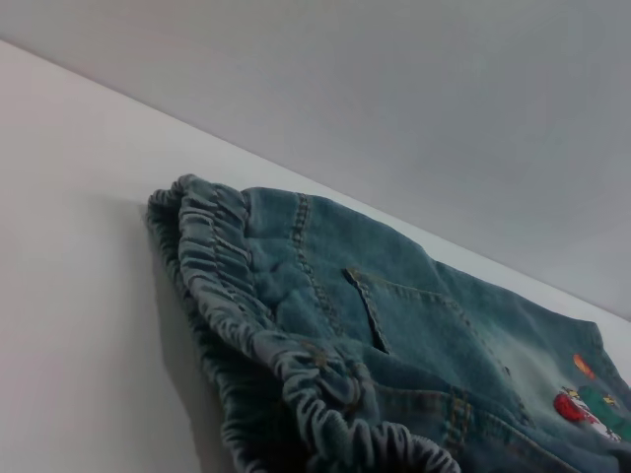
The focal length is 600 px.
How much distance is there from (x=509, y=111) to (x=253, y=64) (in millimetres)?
202

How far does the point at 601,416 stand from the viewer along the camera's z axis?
1.540ft

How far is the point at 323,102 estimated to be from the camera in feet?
1.33

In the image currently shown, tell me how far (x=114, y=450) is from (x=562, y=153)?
1.460 ft

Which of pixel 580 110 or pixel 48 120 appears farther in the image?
pixel 580 110

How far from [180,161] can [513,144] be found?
27.6cm

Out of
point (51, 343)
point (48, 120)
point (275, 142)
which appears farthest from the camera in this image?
point (275, 142)

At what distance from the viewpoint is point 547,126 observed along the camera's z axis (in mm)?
476

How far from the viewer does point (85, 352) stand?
0.19 metres

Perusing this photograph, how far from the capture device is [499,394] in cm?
34.7

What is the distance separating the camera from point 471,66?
1.357ft

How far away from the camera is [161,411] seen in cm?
19.5

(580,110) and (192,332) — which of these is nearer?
(192,332)

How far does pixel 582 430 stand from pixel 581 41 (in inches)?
10.41

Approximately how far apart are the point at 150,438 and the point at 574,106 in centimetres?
41.3

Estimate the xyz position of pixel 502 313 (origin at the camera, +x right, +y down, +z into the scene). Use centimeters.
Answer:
(15.5, 6.0, 48.5)

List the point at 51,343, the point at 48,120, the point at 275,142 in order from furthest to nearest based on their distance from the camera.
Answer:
the point at 275,142, the point at 48,120, the point at 51,343

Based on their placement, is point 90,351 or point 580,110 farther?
point 580,110

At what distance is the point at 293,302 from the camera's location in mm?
247

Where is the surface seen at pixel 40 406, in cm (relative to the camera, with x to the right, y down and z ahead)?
(-7.5, 4.7, 17.0)

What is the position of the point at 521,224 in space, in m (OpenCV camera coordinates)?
(0.199, -0.014, 0.566)

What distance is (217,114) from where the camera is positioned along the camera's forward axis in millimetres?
390

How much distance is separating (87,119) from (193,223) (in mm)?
106
